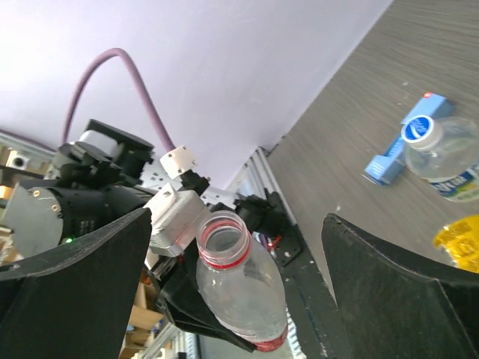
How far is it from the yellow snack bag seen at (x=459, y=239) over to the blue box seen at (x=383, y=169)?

0.182 m.

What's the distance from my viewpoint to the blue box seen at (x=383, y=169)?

0.488 m.

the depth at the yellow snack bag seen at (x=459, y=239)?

0.327 m.

